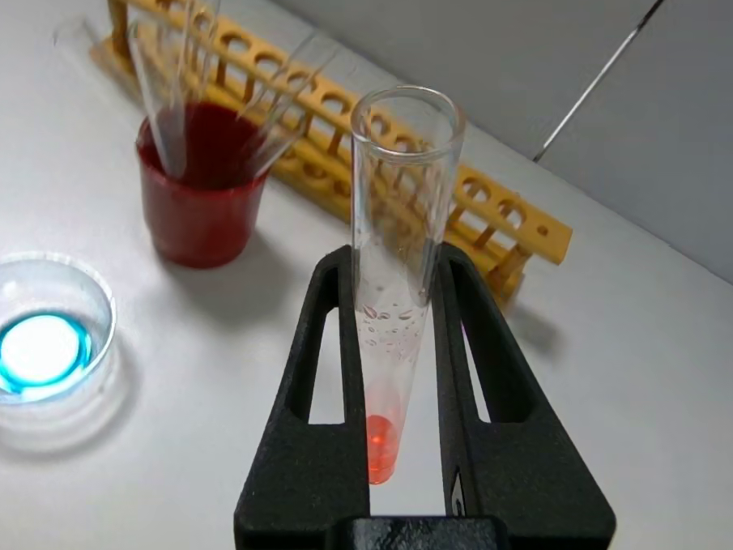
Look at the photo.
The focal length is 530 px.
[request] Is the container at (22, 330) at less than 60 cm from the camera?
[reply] Yes.
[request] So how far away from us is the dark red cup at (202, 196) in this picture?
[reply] Approximately 30.0 cm.
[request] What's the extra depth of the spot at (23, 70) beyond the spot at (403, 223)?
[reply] Approximately 30.3 cm.
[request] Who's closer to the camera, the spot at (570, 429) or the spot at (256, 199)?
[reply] The spot at (256, 199).
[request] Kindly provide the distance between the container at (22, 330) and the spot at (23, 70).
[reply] Approximately 24.2 cm.
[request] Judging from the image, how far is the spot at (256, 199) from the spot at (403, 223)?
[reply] Approximately 23.7 cm.
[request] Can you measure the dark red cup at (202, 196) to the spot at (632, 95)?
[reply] Approximately 39.5 cm.
